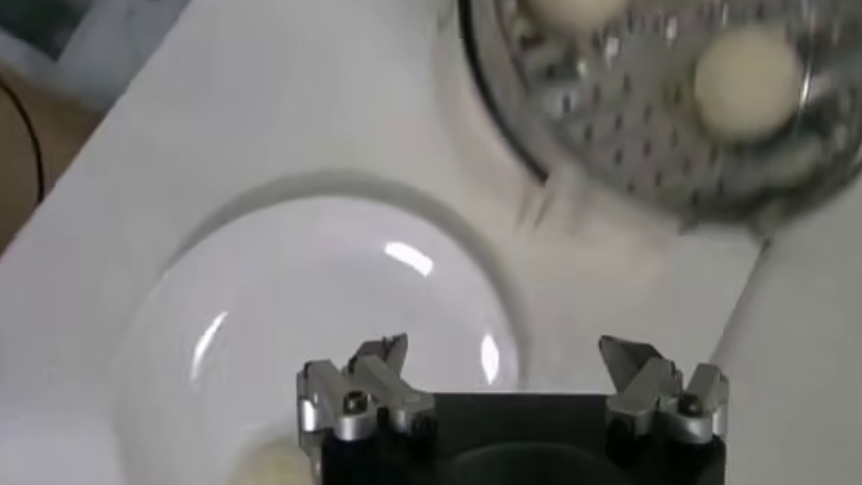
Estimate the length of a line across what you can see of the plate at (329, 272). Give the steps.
Physical size ≈ 30.6 cm
Opposite edges: (115, 402), (477, 265)
Apparent size = √((477 − 115)² + (402 − 265)²) = 387 px
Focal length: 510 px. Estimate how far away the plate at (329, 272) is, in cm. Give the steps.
Distance from the camera = focal length × physical size / apparent size = 510 × 30.6 / 387 = 40.3 cm
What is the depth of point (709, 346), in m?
0.540
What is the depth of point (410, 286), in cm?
45.0
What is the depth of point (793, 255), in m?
0.551
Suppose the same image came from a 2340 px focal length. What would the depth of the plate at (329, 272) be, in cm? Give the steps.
Distance from the camera = focal length × physical size / apparent size = 2340 × 30.6 / 387 = 185.0 cm
